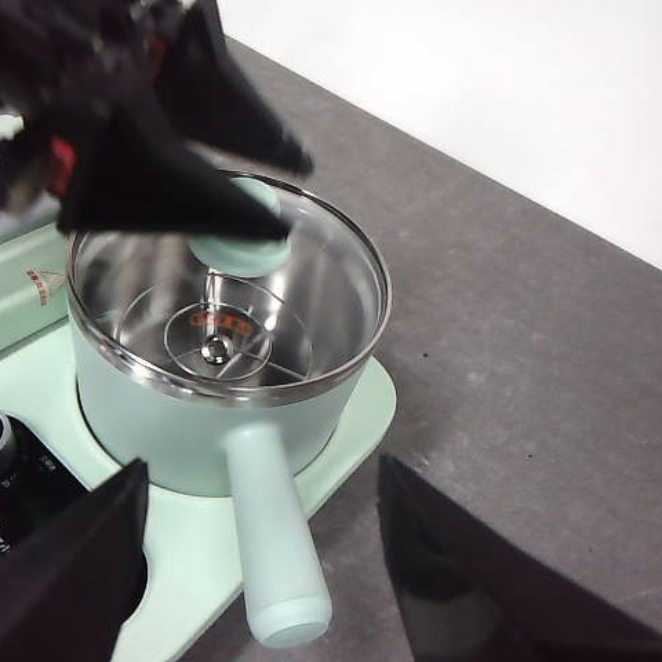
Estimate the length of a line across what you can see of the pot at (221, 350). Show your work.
Real size ≈ 12.9 cm
Edges: (77, 375), (335, 424)
Size in the image = sqrt((335 - 77)^2 + (424 - 375)^2) = 263 px
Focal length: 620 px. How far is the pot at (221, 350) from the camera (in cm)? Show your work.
Depth = focal length * real size / size in the image = 620 * 12.9 / 263 = 30.4 cm
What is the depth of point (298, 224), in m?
0.35
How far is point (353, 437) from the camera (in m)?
0.36
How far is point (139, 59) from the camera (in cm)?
22.4
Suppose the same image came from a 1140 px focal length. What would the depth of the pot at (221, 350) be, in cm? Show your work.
Depth = focal length * real size / size in the image = 1140 * 12.9 / 263 = 55.9 cm
